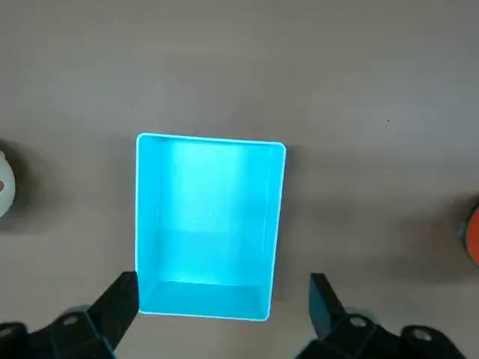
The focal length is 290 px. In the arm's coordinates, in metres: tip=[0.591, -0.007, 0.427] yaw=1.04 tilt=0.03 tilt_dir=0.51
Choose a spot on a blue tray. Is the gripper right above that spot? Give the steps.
Blue tray: at (208, 192)
Spot straight below the gripper: (234, 178)
Gap right in the picture ≈ -0.052 m
Gap up in the picture ≈ -0.028 m
Picture right, in the arm's axes = (cos(yaw), sin(yaw)) = (cos(1.04), sin(1.04)) = (0.506, 0.862)
Picture up, in the arm's axes = (-sin(yaw), cos(yaw)) = (-0.862, 0.506)
Move = gap right · picture right + gap up · picture up = -0.052 · (0.506, 0.862) + (-0.028) · (-0.862, 0.506) = (-0.002, -0.059) m
Target = tip + move = (0.591, -0.007) + (-0.002, -0.059) = (0.589, -0.066) m
Length of the move = √((-0.002)² + (-0.059)²) = 0.059 m
Lined up (within 0.02 m)? 0.059 ≥ 0.02, so no
